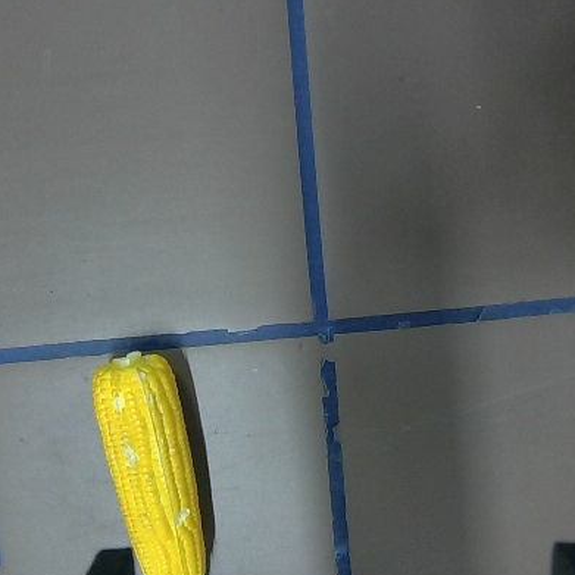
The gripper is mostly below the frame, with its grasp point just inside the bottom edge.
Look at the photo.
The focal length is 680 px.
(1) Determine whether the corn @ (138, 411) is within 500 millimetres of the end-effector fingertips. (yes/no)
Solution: yes
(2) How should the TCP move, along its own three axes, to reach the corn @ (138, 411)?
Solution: 102 millimetres left, 27 millimetres down, 246 millimetres forward
